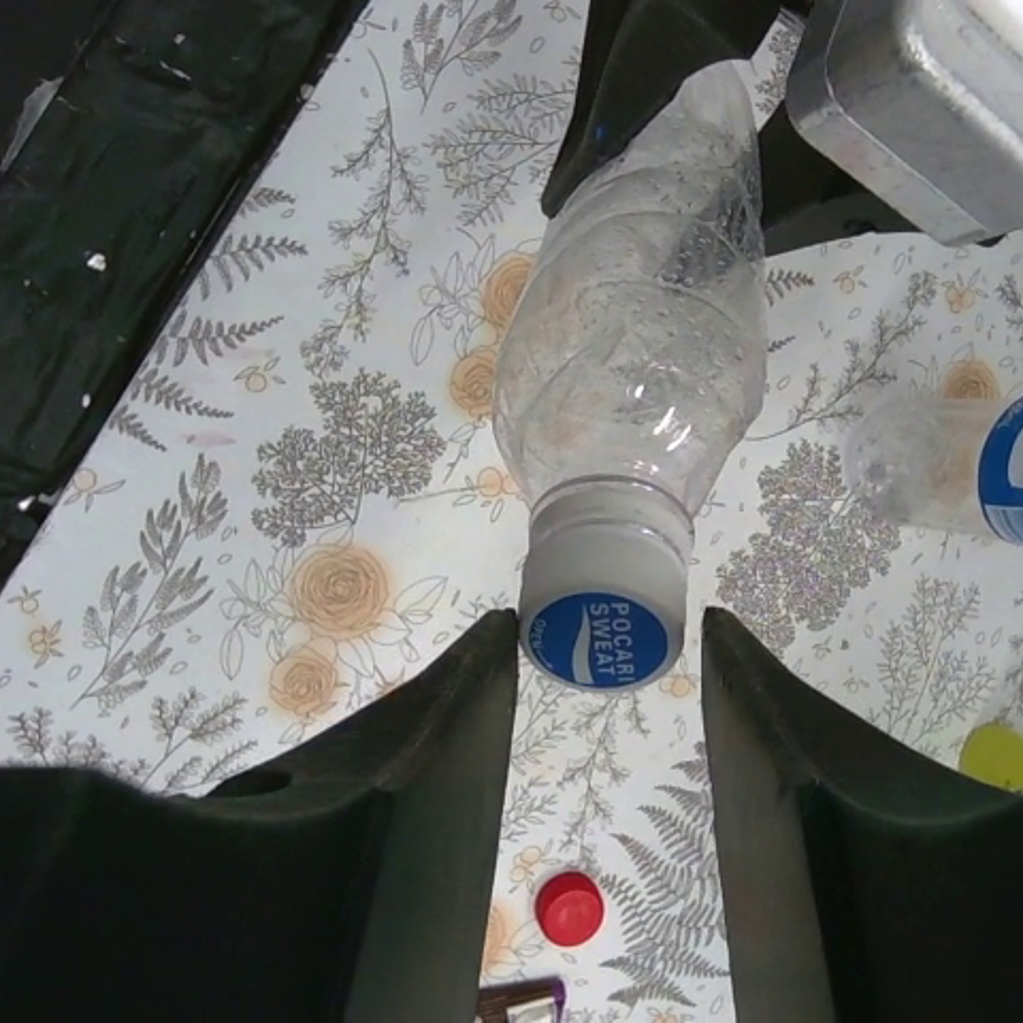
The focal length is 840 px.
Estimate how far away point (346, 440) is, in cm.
34.5
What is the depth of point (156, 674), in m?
0.332
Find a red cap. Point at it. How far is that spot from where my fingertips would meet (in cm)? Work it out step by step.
Where the fingertips would meet: at (608, 628), depth ≈ 14.9 cm
Red cap: at (570, 911), depth ≈ 38.9 cm
Ahead = object depth - fingertip depth = 38.9 - 14.9 = 24.0 cm
Right of the fingertips ≈ -2.0 cm
Down from the fingertips ≈ 16.3 cm
Straight-line distance = √(ahead² + right² + down²) = √(24.0² + (-2.0)² + 16.3²) = 29.1 cm
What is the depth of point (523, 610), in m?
0.146
